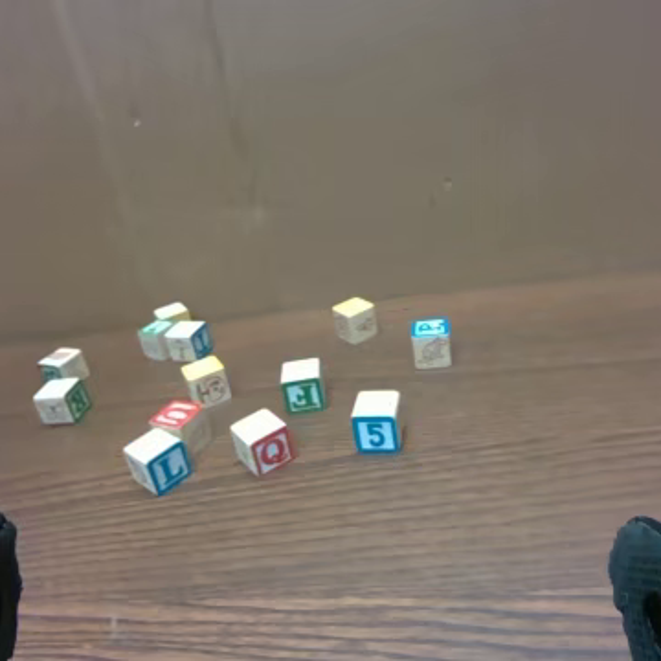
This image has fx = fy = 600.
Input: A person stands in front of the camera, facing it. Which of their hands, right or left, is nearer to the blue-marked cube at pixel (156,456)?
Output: right
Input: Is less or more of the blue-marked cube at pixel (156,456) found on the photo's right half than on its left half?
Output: less
